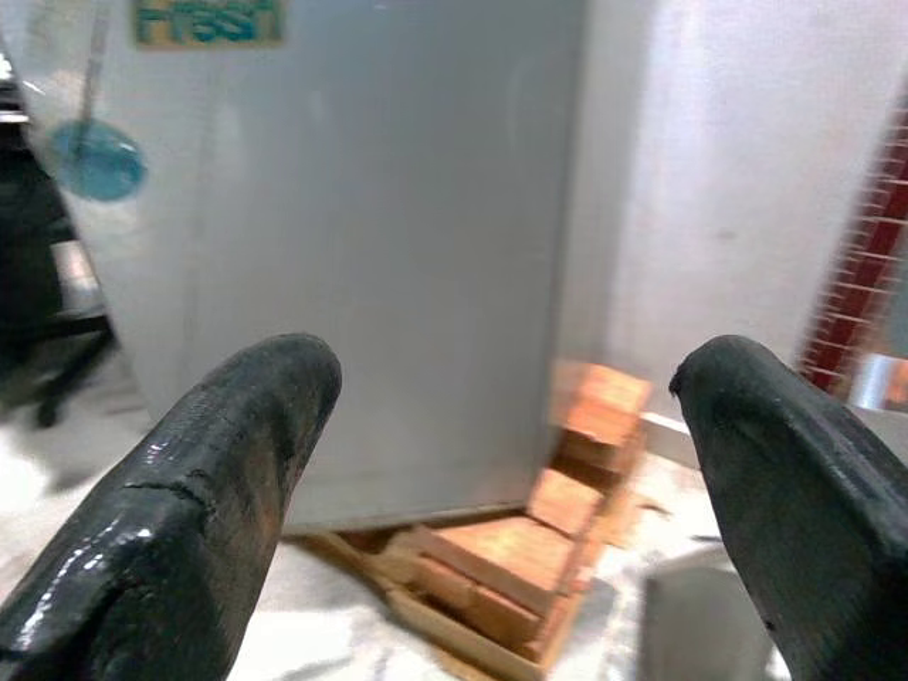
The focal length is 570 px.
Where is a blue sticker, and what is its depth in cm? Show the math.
Pixel: (100, 163)
Opposite edges: (56, 161), (144, 161)
Apparent size = 144 - 56 = 88 px
True size ≈ 7.0 cm
Depth = focal length × true size / apparent size = 570 × 7.0 / 88 = 45.3 cm
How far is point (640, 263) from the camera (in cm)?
94.1
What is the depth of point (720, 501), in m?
0.088
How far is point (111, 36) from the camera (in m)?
0.422
